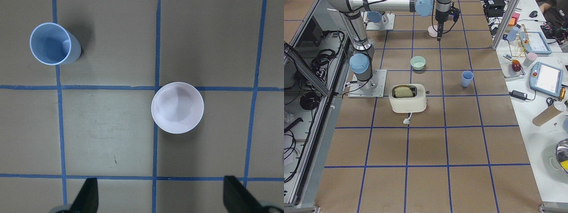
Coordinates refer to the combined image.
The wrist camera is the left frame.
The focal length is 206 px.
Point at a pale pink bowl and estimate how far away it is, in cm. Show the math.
Position in the image: (177, 108)
Edges: (151, 108), (203, 108)
Apparent size = 203 - 151 = 52 px
True size ≈ 11.9 cm
Depth = focal length · true size / apparent size = 206 · 11.9 / 52 = 47.1 cm
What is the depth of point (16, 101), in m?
0.508
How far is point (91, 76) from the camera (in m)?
0.497
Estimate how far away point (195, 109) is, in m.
0.484
